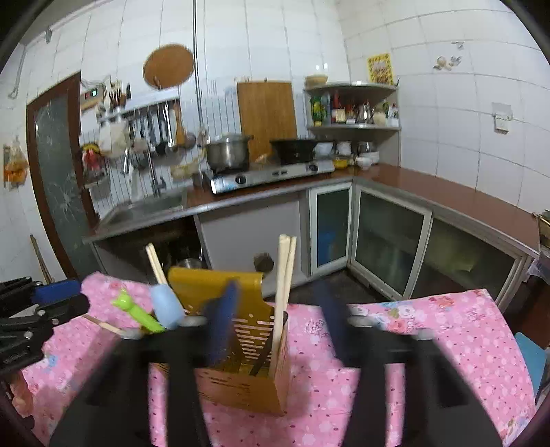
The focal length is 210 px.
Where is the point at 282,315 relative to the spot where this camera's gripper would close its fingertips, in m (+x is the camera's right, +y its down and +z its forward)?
(0.005, 0.041, 0.045)

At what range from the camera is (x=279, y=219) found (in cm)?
117.6

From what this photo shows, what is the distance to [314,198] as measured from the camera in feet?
3.735

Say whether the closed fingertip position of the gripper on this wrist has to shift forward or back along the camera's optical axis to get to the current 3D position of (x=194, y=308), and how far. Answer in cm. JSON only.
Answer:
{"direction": "forward", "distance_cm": 8.8}

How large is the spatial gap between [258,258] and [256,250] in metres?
0.057

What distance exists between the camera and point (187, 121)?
1209 millimetres

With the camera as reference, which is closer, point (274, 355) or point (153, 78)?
point (274, 355)

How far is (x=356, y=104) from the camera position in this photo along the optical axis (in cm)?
137.4

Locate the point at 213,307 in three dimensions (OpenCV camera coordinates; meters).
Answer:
(-0.028, 0.037, 0.087)

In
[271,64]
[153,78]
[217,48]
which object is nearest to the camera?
[153,78]

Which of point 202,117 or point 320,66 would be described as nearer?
point 202,117

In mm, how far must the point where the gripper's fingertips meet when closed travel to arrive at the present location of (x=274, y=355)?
84

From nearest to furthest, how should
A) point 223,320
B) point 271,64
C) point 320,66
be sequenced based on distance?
point 223,320 → point 271,64 → point 320,66

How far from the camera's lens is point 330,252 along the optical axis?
53.35 inches

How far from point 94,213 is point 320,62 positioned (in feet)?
7.153

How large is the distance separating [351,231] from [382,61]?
1.404 m

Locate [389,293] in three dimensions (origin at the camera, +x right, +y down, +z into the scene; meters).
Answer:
(0.687, 0.407, 1.097)

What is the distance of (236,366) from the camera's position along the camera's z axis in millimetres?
252

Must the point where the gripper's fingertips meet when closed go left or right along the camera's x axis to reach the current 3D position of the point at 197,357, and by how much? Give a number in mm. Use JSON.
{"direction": "left", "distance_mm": 28}

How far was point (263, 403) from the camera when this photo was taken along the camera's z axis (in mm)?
163

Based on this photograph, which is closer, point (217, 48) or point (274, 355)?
point (274, 355)

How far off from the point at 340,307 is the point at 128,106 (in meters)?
1.602

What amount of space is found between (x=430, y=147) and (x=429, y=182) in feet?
1.130

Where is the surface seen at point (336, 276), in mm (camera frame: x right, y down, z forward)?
(434, 368, 1456)

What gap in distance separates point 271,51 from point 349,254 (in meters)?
1.637

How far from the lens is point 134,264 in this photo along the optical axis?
114.0 centimetres

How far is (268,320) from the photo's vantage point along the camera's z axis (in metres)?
0.204
